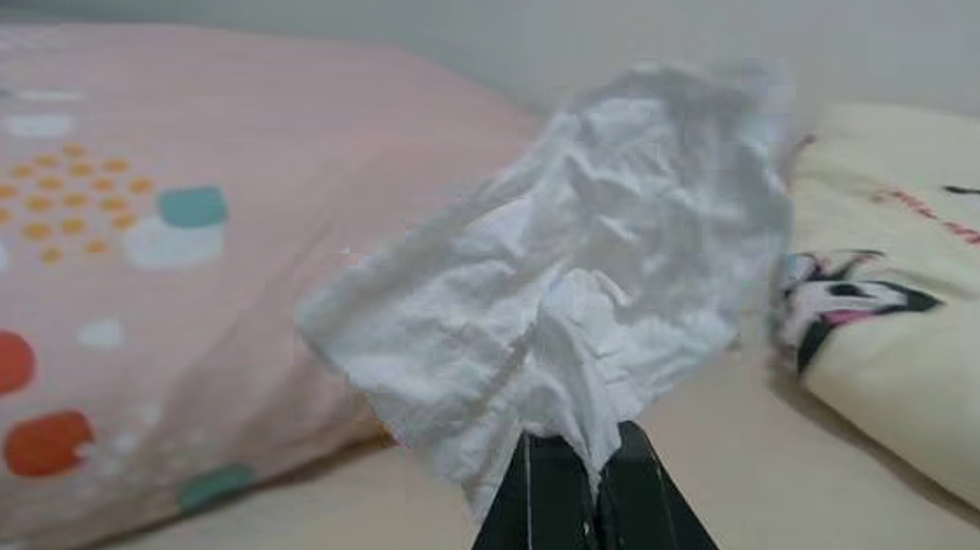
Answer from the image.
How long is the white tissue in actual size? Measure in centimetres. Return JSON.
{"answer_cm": 7.3}
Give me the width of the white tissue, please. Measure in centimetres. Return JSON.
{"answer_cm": 4.4}
